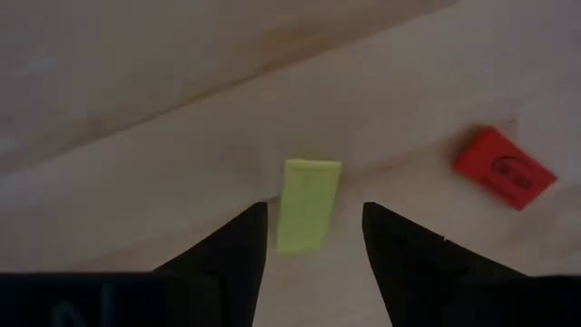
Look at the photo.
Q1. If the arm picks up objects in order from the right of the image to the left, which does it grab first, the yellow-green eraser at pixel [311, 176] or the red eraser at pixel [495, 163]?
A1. The red eraser.

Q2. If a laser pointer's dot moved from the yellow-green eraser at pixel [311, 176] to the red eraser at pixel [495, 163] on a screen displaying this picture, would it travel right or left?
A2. Right.

